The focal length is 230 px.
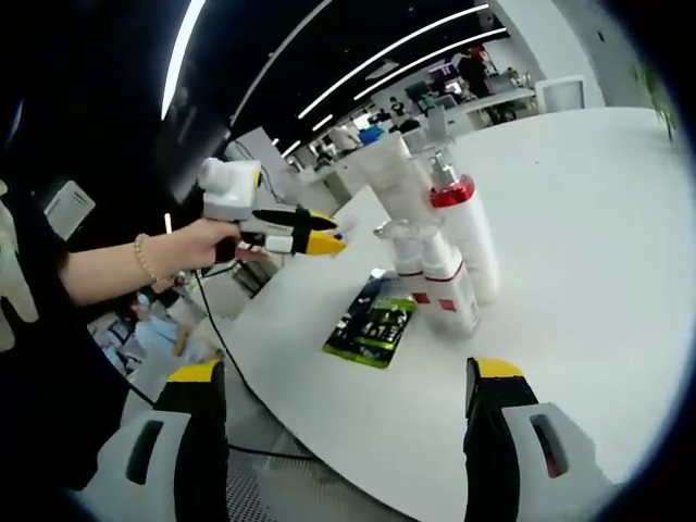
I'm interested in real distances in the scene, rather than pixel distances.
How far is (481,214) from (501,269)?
0.105 meters

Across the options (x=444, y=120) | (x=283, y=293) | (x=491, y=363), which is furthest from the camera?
(x=444, y=120)

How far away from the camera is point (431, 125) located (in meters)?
1.848

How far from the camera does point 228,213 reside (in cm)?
24.5

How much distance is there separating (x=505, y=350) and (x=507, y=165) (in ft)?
1.498

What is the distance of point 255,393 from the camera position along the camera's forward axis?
0.303m

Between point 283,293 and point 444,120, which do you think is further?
point 444,120

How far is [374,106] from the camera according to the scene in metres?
4.228

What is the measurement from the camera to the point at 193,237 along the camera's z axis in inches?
9.93

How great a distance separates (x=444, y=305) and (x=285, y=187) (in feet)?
13.495

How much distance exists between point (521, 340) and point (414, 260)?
127 mm

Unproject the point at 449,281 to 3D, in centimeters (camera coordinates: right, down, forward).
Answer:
(7.9, 1.4, 16.2)

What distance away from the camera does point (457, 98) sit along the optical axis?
9.625 feet

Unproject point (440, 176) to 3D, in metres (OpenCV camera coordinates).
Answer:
(0.077, -0.069, 0.164)

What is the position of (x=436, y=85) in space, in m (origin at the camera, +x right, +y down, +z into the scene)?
(1.891, -3.639, 3.415)

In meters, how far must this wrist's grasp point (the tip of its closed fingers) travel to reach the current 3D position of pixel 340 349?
0.168

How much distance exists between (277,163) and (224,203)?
4212mm

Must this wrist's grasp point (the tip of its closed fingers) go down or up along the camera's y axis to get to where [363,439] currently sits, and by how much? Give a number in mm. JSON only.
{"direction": "down", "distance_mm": 109}

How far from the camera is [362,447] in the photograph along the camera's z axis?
0.160 metres

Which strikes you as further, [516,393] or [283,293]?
[283,293]

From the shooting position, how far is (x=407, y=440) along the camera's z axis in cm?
14.6

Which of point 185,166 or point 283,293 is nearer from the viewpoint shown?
point 283,293

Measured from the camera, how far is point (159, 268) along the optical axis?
0.767 feet

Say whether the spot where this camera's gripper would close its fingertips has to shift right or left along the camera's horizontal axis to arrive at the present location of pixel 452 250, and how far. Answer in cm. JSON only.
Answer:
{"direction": "right", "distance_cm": 7.1}

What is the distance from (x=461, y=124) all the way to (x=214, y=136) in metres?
2.135

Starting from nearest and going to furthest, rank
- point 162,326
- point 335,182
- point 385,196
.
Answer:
point 385,196 < point 162,326 < point 335,182

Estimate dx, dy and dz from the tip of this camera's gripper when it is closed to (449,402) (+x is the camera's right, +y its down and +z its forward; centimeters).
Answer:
(7.8, 6.4, 2.7)
